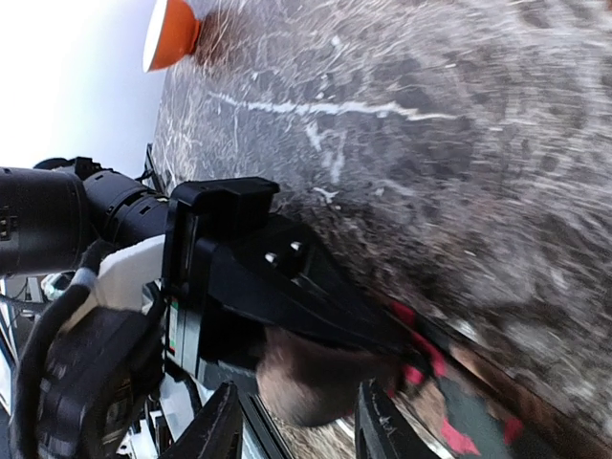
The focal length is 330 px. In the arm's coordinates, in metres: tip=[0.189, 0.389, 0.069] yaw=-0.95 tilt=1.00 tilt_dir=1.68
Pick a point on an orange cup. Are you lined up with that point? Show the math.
Orange cup: at (173, 32)
Where the gripper would land if it went straight down: (298, 396)
Error right in the image ≈ -0.282 m
Error up in the image ≈ 0.286 m
Image right, in the arm's axes = (cos(yaw), sin(yaw)) = (cos(-0.95), sin(-0.95)) = (0.582, -0.813)
Image up, in the arm's axes = (-sin(yaw), cos(yaw)) = (0.813, 0.582)
Move = error right × image right + error up × image up = -0.282 × (0.582, -0.813) + 0.286 × (0.813, 0.582) = (0.068, 0.396) m
Goal = tip + move = (0.189, 0.389) + (0.068, 0.396) = (0.257, 0.785) m
Length of the move = √(0.068² + 0.396²) = 0.402 m
Lined up (within 0.02 m)? 0.402 ≥ 0.02, so no
